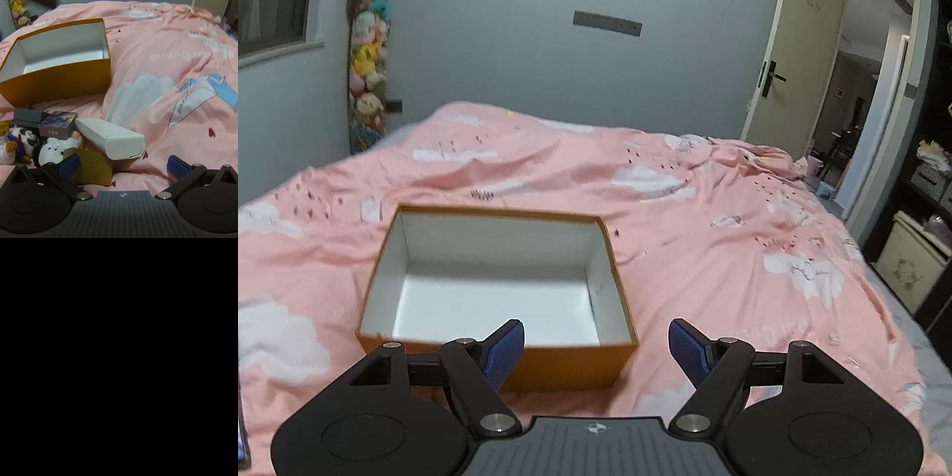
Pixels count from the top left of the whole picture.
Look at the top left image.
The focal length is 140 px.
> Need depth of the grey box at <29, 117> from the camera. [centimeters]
22.0 cm
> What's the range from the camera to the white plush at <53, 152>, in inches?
7.7 in
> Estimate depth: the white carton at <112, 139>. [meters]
0.155 m
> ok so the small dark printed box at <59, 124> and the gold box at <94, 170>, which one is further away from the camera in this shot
the small dark printed box
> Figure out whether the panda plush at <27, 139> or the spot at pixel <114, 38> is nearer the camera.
the panda plush at <27, 139>
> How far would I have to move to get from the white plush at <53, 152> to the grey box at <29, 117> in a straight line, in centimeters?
9.1 cm
